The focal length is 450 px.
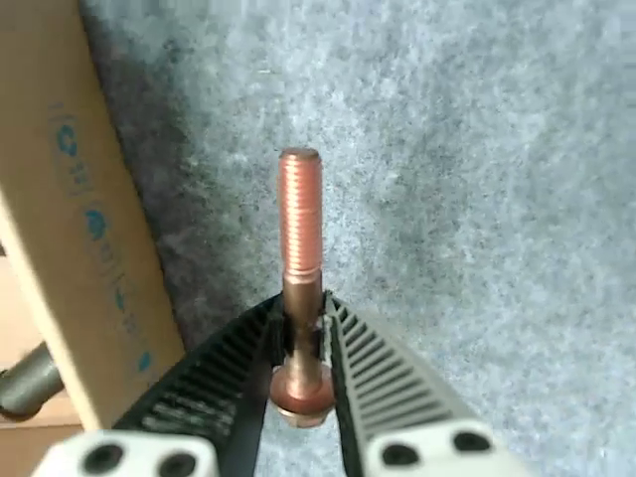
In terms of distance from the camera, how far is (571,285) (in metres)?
0.14

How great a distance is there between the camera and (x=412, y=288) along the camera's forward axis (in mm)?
148

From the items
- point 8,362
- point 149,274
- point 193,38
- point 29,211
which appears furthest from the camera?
point 8,362

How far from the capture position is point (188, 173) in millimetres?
141

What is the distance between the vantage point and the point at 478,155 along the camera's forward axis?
0.424 feet

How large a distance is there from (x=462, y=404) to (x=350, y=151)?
0.08 metres

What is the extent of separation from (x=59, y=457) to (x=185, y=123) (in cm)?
9.5

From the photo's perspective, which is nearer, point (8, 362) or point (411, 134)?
point (411, 134)

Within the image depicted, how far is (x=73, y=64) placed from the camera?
0.399ft

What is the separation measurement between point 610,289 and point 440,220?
0.190 ft

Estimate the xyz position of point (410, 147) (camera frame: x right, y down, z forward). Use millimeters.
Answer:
(27, -26, 130)

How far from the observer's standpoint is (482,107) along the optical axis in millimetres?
124

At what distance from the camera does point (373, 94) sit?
0.412ft

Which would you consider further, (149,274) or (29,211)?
(149,274)

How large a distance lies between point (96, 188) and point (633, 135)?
0.15m

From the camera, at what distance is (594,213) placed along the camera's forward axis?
0.433 ft

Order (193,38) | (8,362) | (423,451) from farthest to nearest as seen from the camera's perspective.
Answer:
1. (8,362)
2. (193,38)
3. (423,451)

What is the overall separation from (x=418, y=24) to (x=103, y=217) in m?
0.10

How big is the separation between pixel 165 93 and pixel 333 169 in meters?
0.05

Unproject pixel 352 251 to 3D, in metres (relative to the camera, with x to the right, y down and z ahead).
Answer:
(0.011, 0.004, 0.145)

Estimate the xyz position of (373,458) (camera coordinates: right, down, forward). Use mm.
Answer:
(9, 35, 72)

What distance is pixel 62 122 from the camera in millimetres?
115
